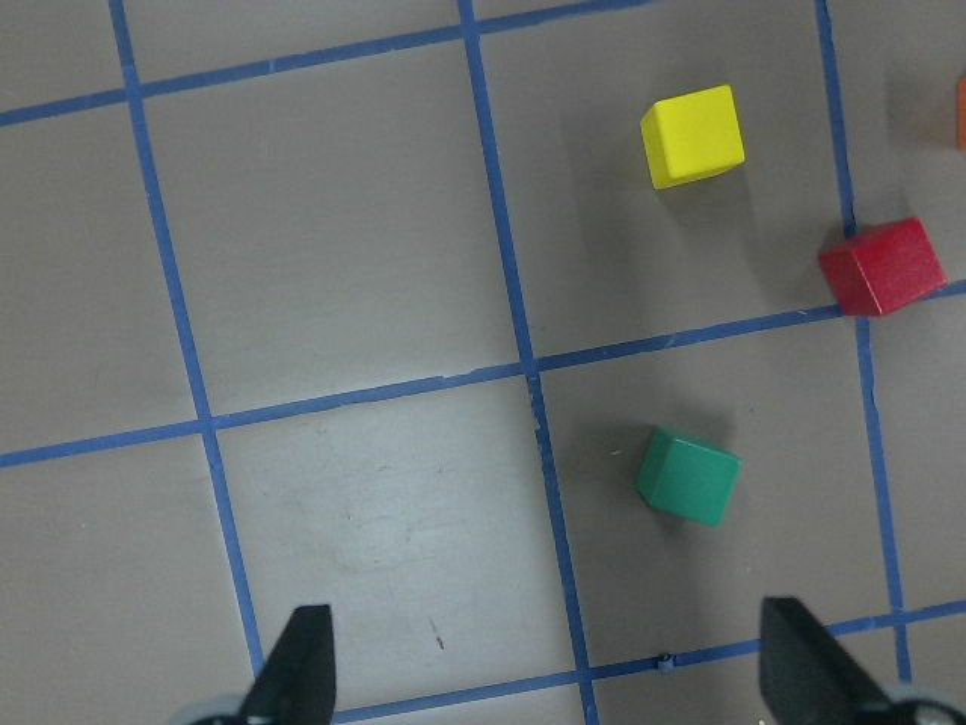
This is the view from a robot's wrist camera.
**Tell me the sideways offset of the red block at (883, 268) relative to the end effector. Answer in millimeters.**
Maybe 241 millimeters right.

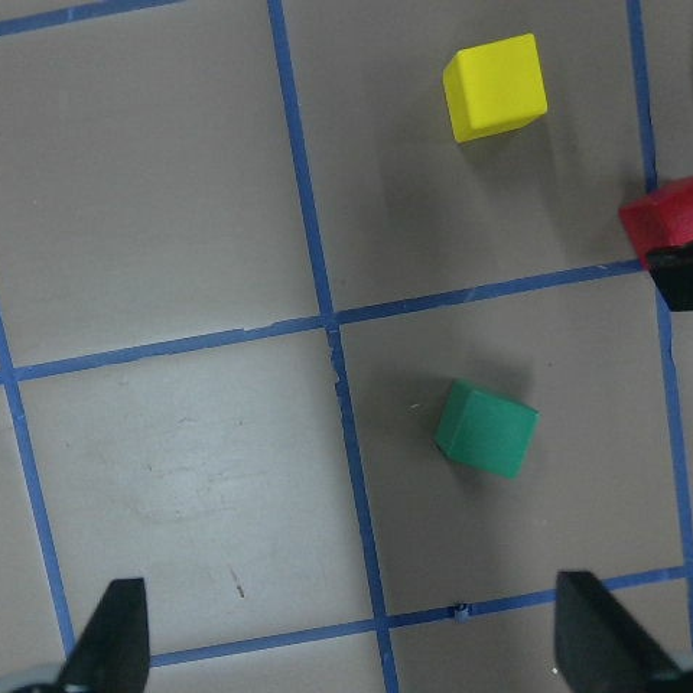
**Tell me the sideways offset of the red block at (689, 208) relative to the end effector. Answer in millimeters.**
Maybe 239 millimeters right.

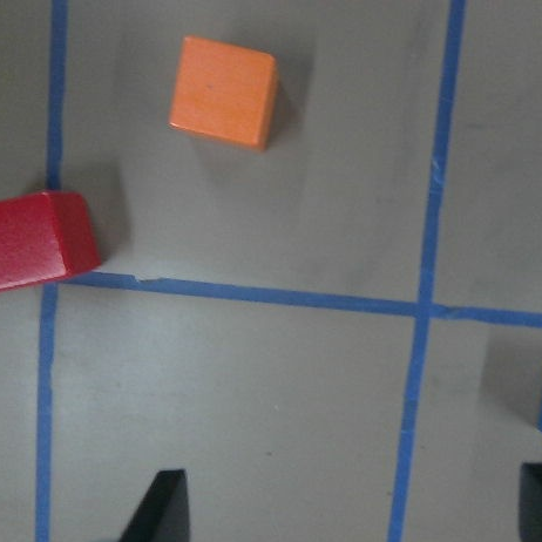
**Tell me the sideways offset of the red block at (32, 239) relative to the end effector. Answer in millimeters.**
Maybe 167 millimeters left.

